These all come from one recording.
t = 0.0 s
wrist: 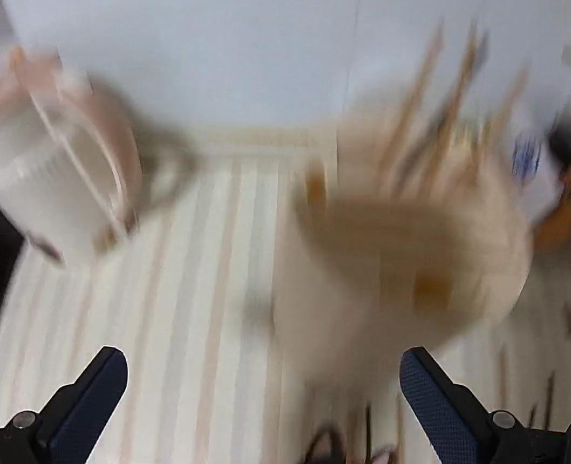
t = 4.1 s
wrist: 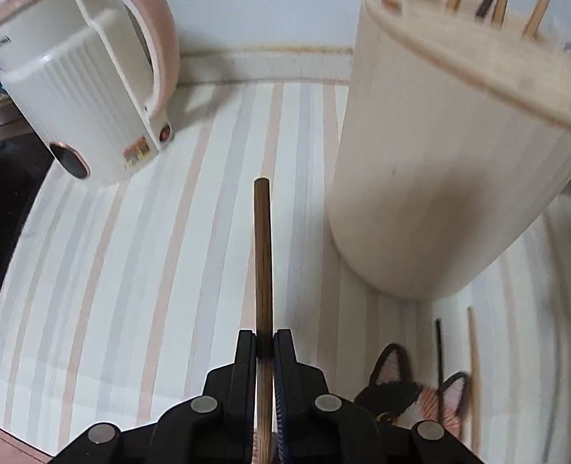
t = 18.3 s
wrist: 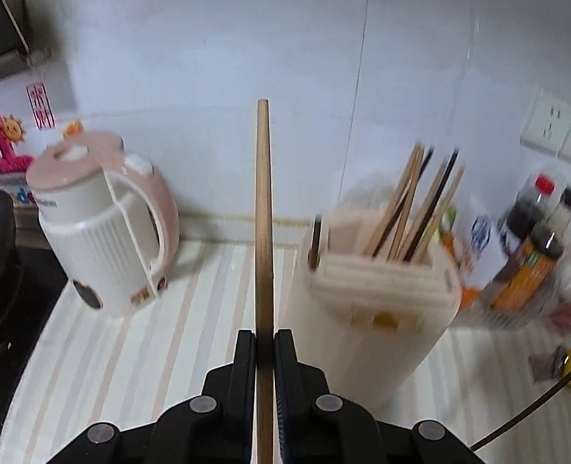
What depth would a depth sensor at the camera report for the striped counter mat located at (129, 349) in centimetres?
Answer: 36.3
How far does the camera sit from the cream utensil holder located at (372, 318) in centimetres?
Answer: 20.9
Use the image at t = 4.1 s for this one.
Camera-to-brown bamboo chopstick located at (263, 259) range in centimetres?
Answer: 12.2
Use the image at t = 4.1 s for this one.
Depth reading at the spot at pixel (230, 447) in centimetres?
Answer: 6.0
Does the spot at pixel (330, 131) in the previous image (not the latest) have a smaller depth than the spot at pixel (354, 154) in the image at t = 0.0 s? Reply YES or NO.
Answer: NO
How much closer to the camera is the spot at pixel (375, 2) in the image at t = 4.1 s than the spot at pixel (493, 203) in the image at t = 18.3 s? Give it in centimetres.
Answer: 32.4
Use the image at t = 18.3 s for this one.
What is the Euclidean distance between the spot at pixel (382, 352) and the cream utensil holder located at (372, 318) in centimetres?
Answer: 2.9
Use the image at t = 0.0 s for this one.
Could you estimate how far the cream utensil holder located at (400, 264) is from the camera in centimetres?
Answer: 13.2
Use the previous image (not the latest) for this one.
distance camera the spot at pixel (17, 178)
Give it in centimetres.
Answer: 32.8
